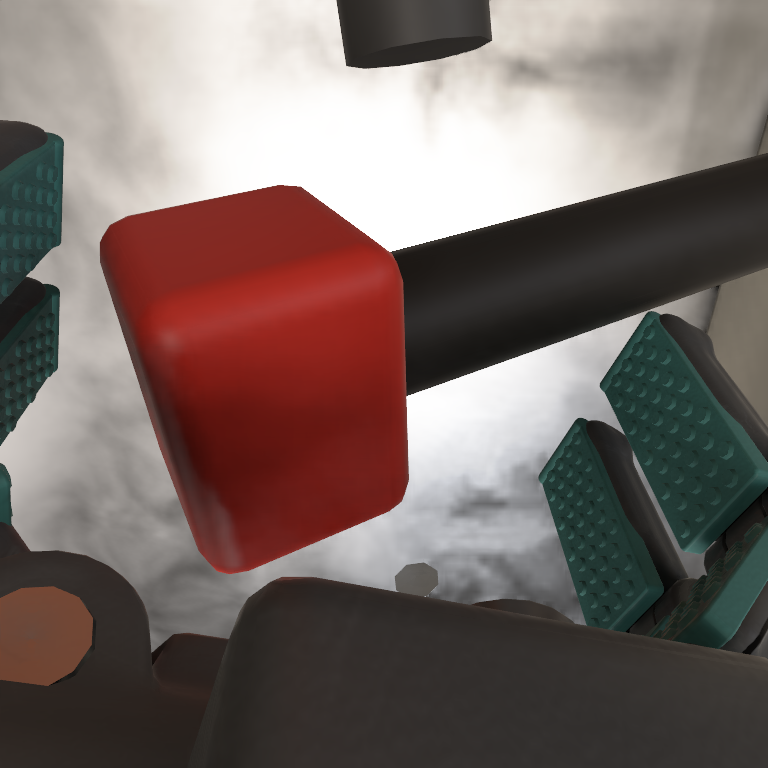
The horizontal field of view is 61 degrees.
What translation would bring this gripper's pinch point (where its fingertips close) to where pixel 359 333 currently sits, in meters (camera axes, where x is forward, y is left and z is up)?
(-0.047, -0.004, -0.003)

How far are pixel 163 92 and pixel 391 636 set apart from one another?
238 mm

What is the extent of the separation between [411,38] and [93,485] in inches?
11.81

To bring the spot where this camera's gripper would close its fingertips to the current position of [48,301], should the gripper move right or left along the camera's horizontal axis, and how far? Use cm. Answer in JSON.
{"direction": "left", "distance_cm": 5.6}

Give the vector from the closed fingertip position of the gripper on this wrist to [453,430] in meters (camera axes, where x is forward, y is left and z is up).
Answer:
(0.171, -0.041, -0.032)

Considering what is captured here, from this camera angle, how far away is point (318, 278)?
0.083 meters

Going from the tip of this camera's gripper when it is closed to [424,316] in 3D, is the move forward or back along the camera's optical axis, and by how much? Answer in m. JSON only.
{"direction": "back", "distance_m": 0.028}

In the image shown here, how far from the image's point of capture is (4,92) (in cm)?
22.7

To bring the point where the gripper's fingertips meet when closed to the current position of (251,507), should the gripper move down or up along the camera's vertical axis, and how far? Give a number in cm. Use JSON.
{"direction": "down", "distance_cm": 2.8}

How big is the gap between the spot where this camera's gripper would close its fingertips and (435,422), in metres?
0.174

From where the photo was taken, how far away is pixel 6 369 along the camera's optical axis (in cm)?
11.1

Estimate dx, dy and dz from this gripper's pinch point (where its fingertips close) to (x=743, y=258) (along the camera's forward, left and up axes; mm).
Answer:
(3, -84, 17)

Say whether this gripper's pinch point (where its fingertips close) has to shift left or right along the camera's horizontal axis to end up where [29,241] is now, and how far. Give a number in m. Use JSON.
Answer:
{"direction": "left", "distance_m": 0.050}

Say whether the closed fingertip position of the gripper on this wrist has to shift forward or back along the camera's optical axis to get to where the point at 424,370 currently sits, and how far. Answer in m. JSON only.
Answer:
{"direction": "back", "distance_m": 0.025}

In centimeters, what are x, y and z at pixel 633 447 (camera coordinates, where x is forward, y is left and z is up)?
(12.7, -4.9, -1.2)

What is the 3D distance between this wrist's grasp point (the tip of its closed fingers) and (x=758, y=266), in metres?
0.095

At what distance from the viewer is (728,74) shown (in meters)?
0.215

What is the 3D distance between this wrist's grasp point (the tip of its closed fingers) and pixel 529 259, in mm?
41

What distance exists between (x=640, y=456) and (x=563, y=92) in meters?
0.148

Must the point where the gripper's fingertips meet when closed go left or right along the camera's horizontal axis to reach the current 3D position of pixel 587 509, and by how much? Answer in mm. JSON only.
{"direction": "right", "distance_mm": 50}
